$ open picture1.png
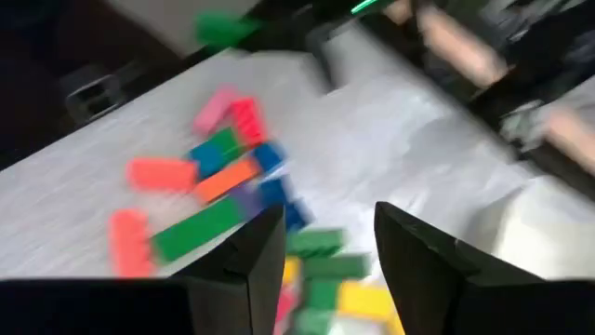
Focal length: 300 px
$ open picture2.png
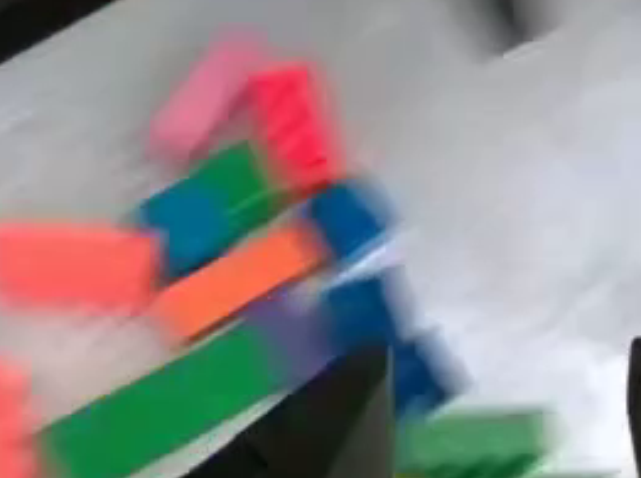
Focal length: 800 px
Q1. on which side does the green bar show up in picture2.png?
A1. Left.

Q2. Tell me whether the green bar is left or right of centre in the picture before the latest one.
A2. Left.

